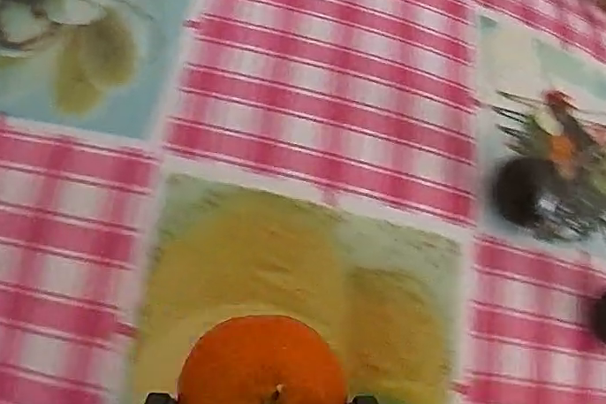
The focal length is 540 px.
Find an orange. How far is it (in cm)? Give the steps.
Pixel: (262, 394)
Edge pixels: (178, 400), (346, 400)
Apparent span = 346 - 178 = 168 px
True span ≈ 3.7 cm
Depth = focal length · true span / apparent span = 540 · 3.7 / 168 = 11.9 cm
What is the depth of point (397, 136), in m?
0.208
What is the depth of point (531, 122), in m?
0.226
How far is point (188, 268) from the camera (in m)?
0.179
